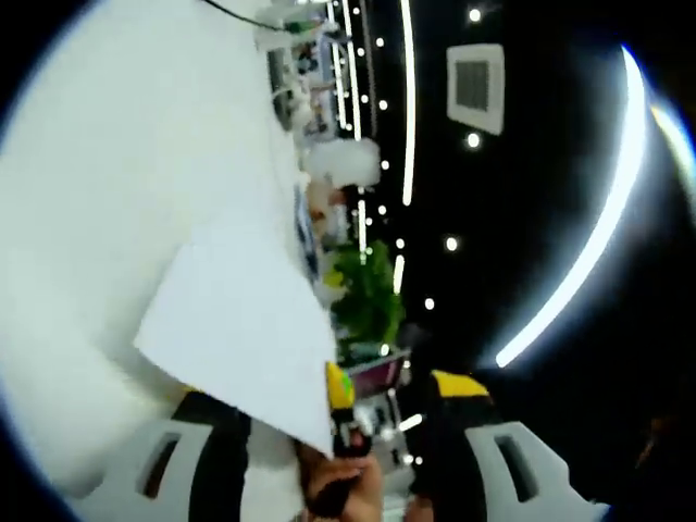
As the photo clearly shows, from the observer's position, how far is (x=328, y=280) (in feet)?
2.206

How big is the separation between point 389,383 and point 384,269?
466 mm

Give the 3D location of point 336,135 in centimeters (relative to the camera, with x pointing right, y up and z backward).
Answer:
(-21.0, 331.6, -505.5)

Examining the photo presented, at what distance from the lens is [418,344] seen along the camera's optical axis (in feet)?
6.534

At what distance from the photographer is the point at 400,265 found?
5754 mm

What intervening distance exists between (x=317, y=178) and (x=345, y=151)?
394.2cm

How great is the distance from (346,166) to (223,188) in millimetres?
5720

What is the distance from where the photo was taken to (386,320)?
628mm

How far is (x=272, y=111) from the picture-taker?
0.418 m

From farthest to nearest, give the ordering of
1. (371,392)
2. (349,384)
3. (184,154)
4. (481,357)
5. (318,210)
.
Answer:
(481,357)
(318,210)
(371,392)
(349,384)
(184,154)

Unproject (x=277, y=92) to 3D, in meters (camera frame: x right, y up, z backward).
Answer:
(-0.148, 0.389, -0.386)

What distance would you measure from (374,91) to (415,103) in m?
2.170

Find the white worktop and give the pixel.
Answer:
(98, 163)

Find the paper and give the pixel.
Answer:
[245, 326]

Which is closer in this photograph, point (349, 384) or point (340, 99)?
point (349, 384)

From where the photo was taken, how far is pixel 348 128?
16.736 feet

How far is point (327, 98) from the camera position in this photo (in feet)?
14.835

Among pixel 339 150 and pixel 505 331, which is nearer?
pixel 505 331

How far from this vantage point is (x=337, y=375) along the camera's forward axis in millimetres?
199
